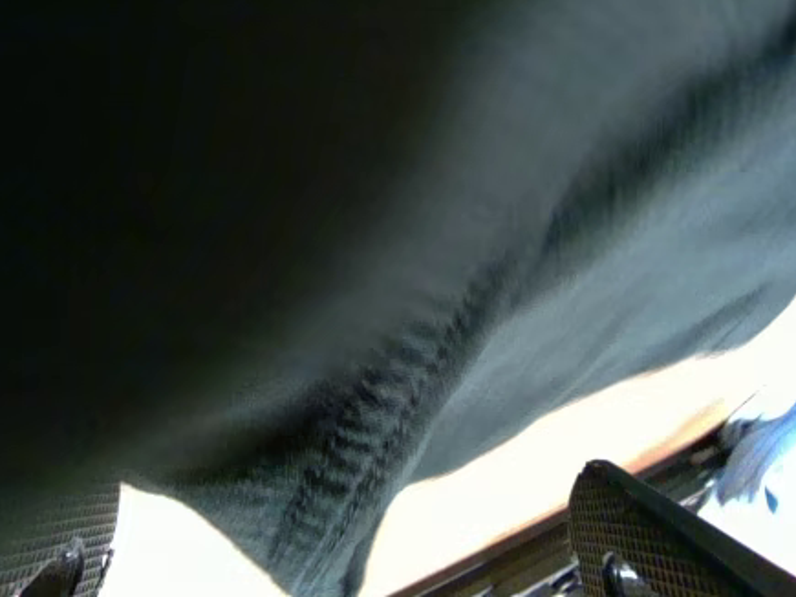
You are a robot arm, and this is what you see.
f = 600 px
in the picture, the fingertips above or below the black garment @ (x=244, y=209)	below
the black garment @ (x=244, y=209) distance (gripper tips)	47 millimetres
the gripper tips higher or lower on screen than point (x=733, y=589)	higher
